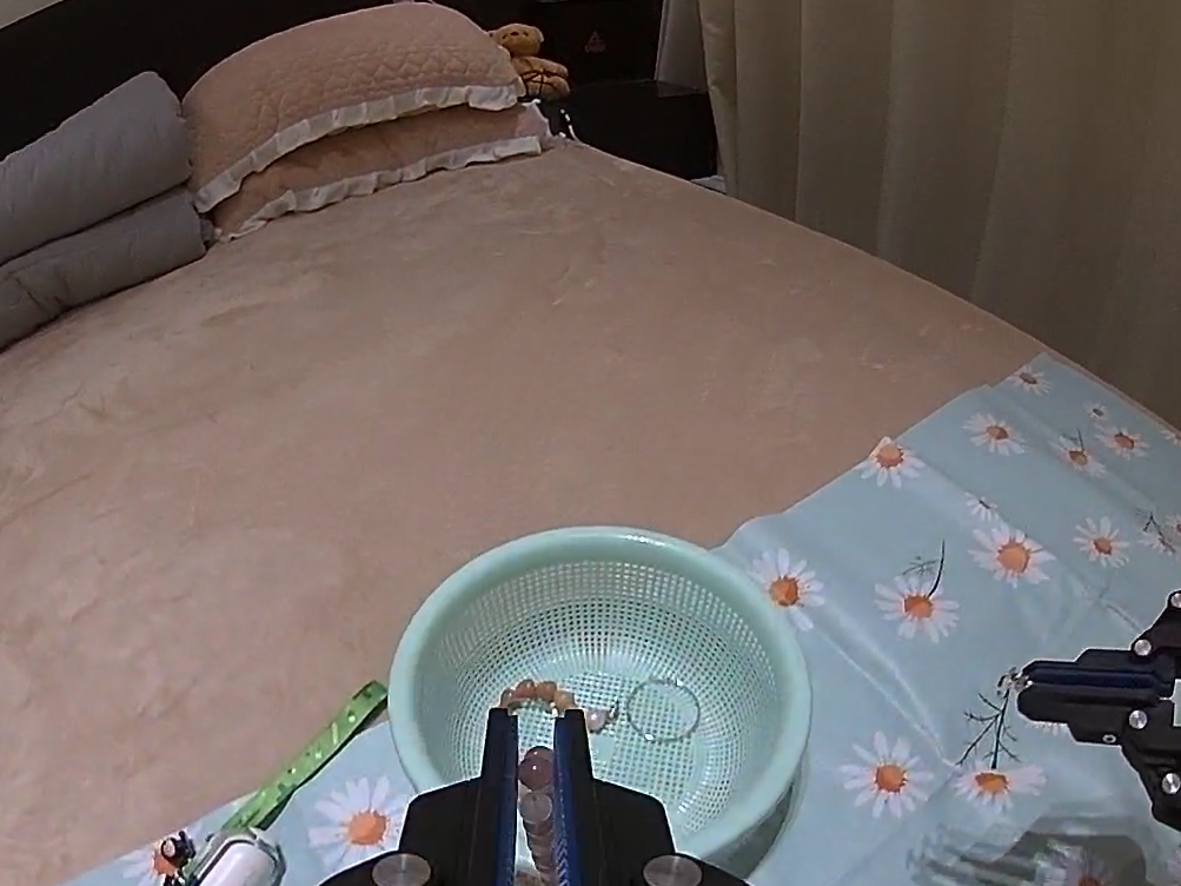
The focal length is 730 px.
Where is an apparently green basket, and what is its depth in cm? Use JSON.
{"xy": [605, 612], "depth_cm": 45.0}
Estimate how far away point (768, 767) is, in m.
0.313
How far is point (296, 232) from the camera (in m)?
1.104
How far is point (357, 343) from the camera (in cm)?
77.1
